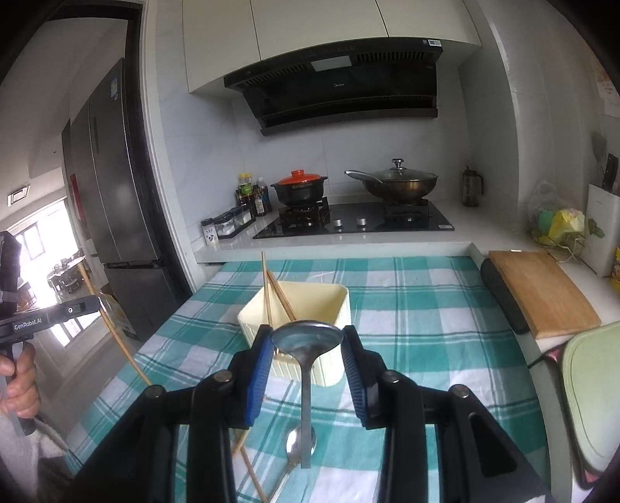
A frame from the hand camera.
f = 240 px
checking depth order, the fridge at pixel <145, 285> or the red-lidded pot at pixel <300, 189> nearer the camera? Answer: the red-lidded pot
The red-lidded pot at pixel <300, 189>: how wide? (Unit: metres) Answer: 0.203 metres
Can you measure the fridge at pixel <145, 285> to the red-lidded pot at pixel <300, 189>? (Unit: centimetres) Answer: 96.4 centimetres
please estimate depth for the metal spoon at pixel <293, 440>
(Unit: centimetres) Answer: 26.6 centimetres
